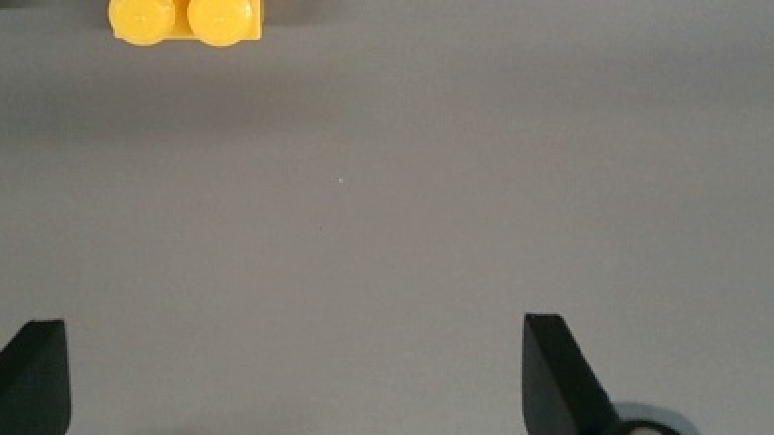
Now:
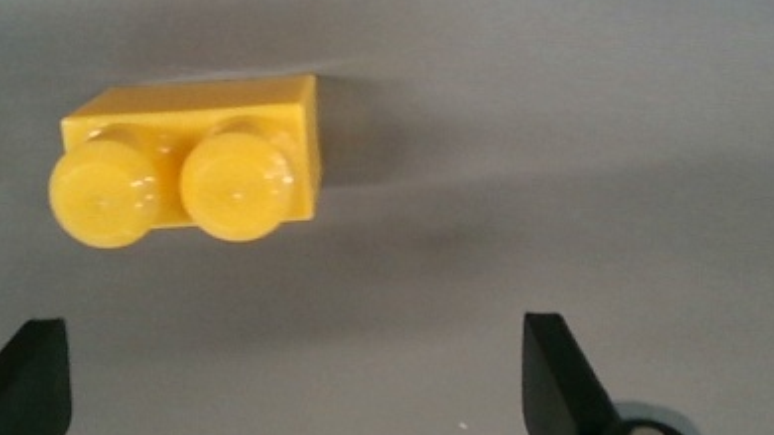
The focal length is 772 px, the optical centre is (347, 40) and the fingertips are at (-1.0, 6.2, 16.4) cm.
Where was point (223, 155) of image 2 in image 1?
out of view
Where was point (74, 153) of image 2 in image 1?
out of view
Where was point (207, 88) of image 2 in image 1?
out of view
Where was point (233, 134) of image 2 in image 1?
out of view
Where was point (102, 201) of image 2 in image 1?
[142, 17]
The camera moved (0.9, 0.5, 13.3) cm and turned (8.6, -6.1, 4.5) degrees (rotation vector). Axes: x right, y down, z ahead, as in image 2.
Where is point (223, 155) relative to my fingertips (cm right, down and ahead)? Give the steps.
Match in image 1: out of view, so can't triangulate
Estimated depth ≈ 17.7 cm
Right of the camera = (x − centre x) × depth / focal length = (223 − 347) × 17.7 / 772 = -2.8 cm
Down from the camera = (y − centre y) × depth / focal length = (155 − 40) × 17.7 / 772 = 2.6 cm
From the fingertips = (right, down, depth) − fingertips = (-2.8, 2.6, 17.7) − (-1.0, 6.2, 16.4) = (-1.8, -3.6, 1.3) cm
If I closed now, would that point be between the fingertips? no
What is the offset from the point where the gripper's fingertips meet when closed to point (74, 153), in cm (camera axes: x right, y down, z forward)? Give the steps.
Match in image 1: out of view, so can't triangulate
Estimated depth ≈ 18.0 cm
Right of the camera = (x − centre x) × depth / focal length = (74 − 347) × 18.0 / 772 = -6.4 cm
Down from the camera = (y − centre y) × depth / focal length = (153 − 40) × 18.0 / 772 = 2.6 cm
From the fingertips = (right, down, depth) − fingertips = (-6.4, 2.6, 18.0) − (-1.0, 6.2, 16.4) = (-5.4, -3.6, 1.6) cm
If I closed now, would that point be between the fingertips? no
